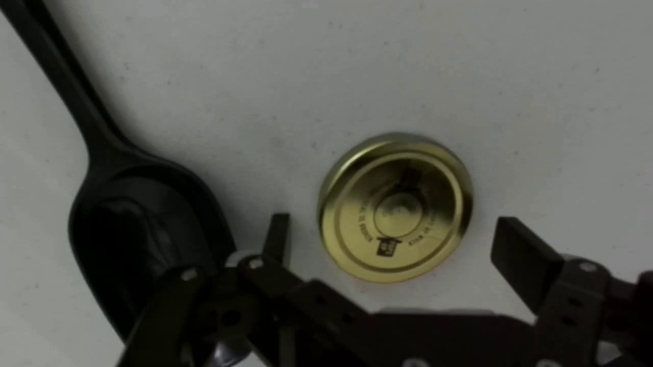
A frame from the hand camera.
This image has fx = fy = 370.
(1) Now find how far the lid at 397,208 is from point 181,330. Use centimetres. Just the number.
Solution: 10.0
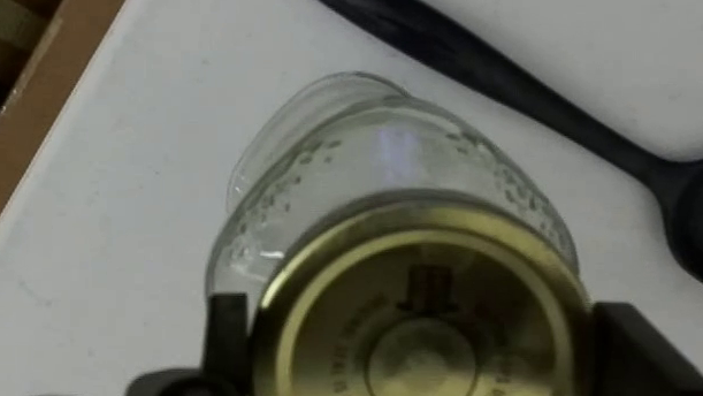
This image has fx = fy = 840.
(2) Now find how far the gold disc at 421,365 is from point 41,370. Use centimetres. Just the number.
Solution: 23.8
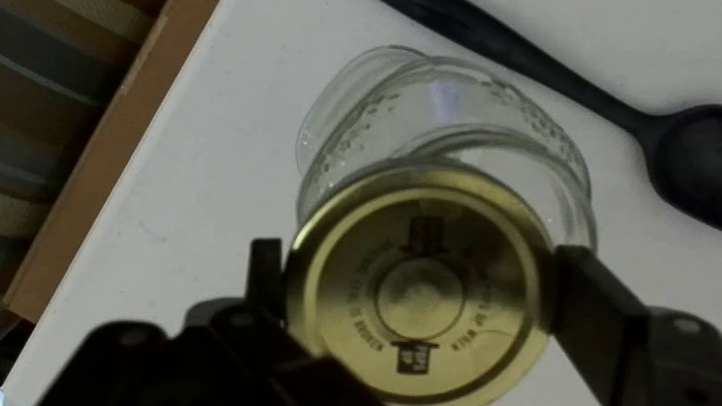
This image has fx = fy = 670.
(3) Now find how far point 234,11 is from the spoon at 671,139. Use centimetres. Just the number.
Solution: 21.7
